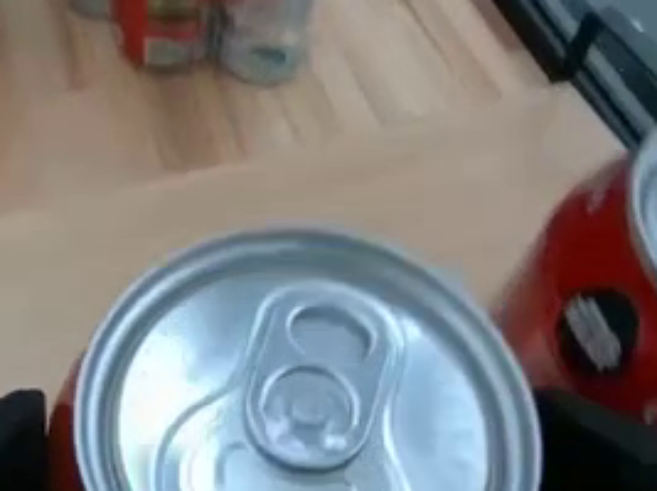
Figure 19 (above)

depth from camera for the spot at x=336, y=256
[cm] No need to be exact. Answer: 11 cm
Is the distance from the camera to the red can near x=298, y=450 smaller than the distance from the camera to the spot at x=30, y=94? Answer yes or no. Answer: yes
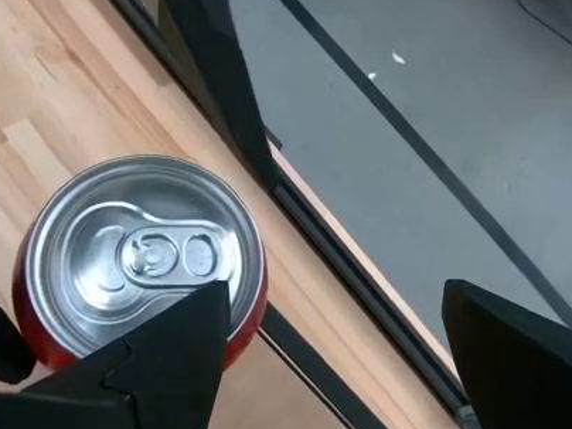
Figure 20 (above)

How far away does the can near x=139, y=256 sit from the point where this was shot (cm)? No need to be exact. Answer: 12 cm
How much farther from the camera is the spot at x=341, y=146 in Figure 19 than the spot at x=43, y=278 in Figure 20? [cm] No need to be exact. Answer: 19 cm
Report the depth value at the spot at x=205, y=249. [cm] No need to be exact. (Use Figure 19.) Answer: 10 cm
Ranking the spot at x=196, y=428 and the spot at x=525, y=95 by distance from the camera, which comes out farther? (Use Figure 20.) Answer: the spot at x=525, y=95
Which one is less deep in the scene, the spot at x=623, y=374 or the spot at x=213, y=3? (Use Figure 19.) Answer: the spot at x=623, y=374
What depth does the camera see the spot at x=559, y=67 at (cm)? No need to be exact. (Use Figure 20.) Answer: 211 cm
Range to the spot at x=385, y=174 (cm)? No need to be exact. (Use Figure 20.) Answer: 157 cm
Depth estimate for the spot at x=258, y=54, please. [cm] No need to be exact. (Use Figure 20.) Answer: 161 cm
